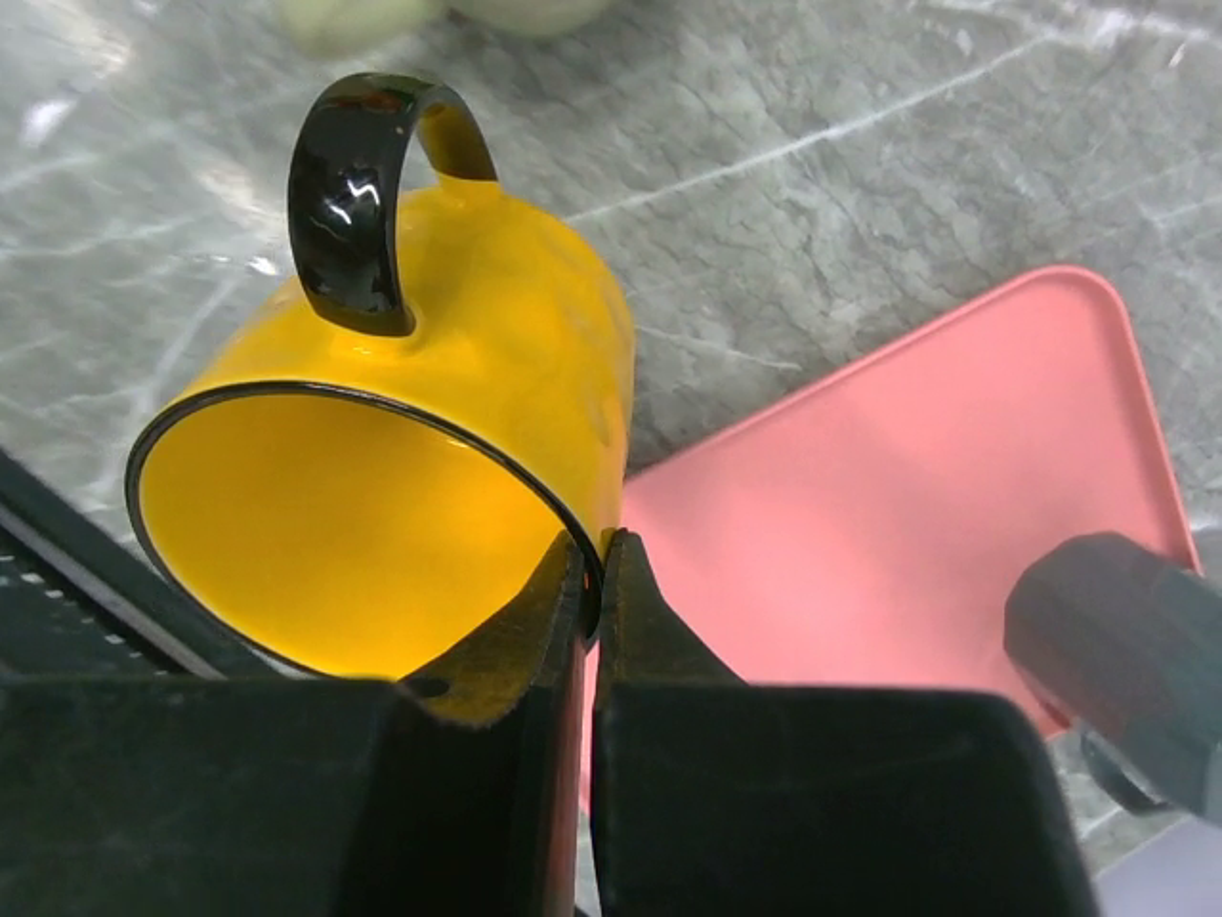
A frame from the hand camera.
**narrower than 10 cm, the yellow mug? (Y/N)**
Y

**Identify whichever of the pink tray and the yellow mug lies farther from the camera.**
the pink tray

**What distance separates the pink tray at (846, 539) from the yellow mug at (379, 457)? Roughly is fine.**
22 cm

